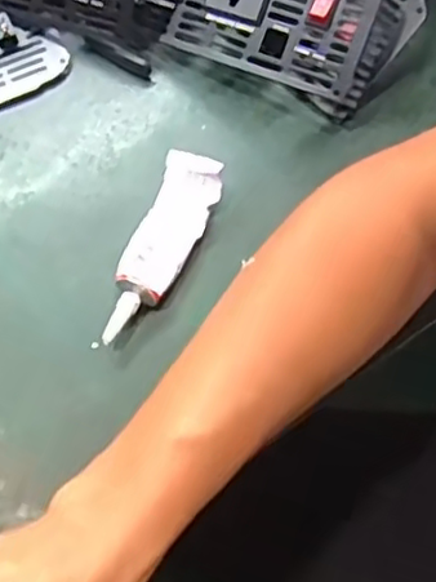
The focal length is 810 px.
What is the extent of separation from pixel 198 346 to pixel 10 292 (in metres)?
0.126

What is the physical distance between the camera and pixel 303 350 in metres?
0.374

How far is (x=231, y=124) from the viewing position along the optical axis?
493 millimetres

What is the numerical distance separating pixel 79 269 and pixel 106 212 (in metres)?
0.038

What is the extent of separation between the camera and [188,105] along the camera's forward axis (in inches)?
19.58

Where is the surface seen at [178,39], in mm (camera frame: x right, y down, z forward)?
(-24, -156, 488)

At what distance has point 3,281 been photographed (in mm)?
449

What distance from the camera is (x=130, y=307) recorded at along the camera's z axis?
430 mm

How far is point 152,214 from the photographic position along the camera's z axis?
1.484 feet

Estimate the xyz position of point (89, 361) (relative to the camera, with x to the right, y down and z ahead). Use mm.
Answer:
(-68, 37, 434)

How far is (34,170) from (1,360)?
0.384 ft

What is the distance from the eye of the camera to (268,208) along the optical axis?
1.551ft

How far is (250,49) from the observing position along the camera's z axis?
46.8 cm

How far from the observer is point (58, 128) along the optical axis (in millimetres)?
484

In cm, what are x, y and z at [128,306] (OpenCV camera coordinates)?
(-4.8, 0.8, 43.0)

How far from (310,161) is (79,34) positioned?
0.546ft

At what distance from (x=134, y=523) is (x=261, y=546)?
0.838ft
